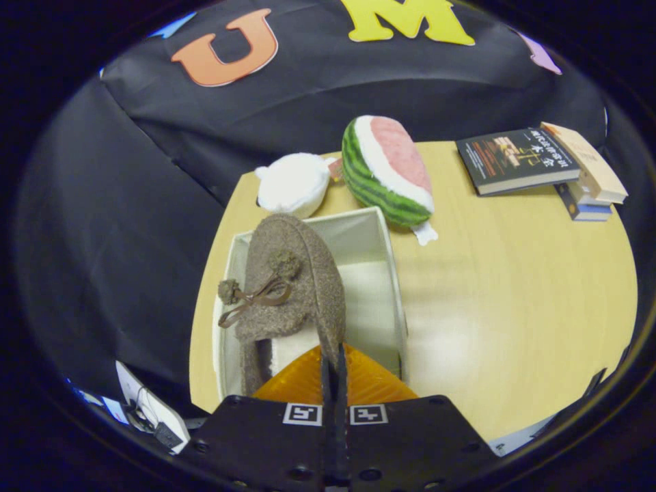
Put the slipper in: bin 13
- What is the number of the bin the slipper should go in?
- Bin 13
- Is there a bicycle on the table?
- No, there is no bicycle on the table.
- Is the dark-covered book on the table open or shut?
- The dark-covered book is shut.
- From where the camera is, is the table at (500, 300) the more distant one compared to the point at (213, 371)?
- No
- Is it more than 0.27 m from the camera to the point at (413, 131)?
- Yes
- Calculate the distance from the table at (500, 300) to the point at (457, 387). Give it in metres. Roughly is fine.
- 0.17 m
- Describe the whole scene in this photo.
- A gripper holds a fuzzy brown slipper with a bow and pom-poms over a pale bin on a light wooden table. A watermelon-shaped plush, a white plush and some books are also on the table. Dark fabric hangs behind it, with large colorful letters on it.
